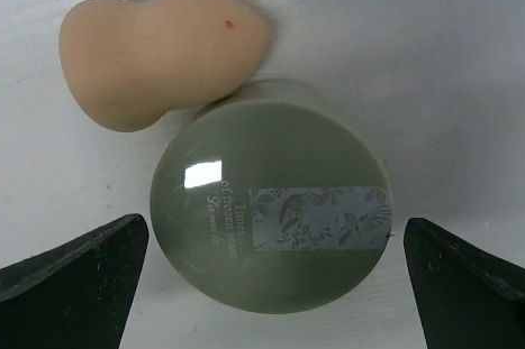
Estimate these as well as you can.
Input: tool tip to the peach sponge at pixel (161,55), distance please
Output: 6.7 cm away.
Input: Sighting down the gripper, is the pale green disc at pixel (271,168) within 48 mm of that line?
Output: Yes
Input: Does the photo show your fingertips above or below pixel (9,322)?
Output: The fingertips appear above pixel (9,322) in the photo.
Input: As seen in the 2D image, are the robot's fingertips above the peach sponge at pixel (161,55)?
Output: No.
